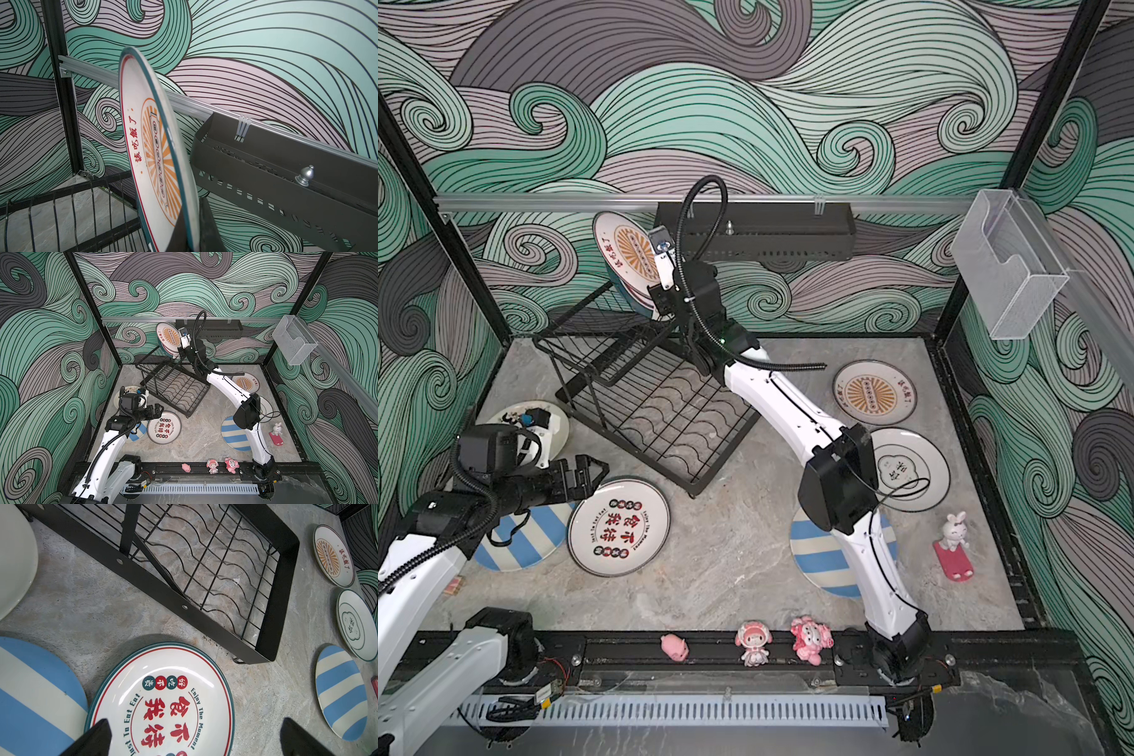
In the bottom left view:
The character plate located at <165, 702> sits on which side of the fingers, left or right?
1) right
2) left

2

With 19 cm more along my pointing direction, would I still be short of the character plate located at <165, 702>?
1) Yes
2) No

2

